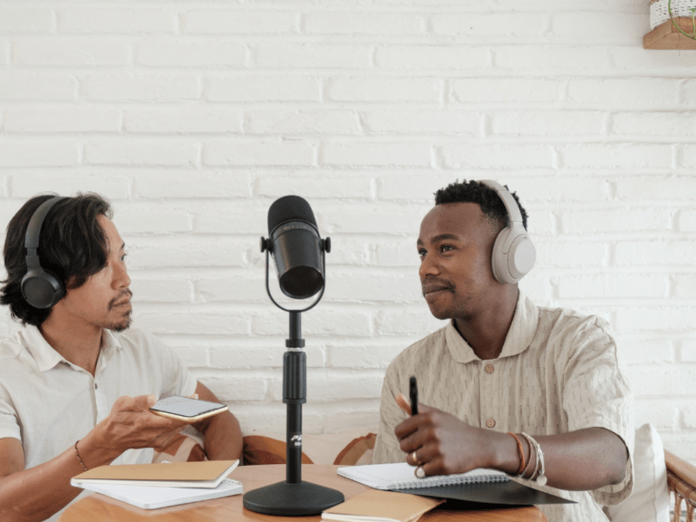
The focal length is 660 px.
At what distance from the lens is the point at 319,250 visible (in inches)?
41.5

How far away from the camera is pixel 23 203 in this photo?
1865 mm

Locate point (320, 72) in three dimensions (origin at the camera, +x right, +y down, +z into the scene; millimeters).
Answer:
(-80, -542, 1903)

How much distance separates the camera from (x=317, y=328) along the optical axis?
191 centimetres

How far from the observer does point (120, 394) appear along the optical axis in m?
1.65

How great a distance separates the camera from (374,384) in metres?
1.91

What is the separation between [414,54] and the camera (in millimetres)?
1913

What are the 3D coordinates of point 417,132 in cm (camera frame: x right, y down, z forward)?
(20, -37, 192)

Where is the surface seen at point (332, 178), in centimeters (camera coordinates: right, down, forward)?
(-5, -24, 190)

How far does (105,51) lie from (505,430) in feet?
4.85

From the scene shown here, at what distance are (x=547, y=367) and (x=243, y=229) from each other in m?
0.91

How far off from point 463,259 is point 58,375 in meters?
1.00

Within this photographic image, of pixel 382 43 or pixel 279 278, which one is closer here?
pixel 279 278

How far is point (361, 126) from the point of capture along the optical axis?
1.91 meters

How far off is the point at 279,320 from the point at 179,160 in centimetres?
54

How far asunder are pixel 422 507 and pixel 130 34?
1523 millimetres

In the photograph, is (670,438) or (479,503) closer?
(479,503)

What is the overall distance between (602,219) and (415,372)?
2.44 ft

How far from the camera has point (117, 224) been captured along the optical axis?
1.87 metres

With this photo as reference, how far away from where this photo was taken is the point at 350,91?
1.90 meters

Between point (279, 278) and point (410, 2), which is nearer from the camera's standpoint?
point (279, 278)
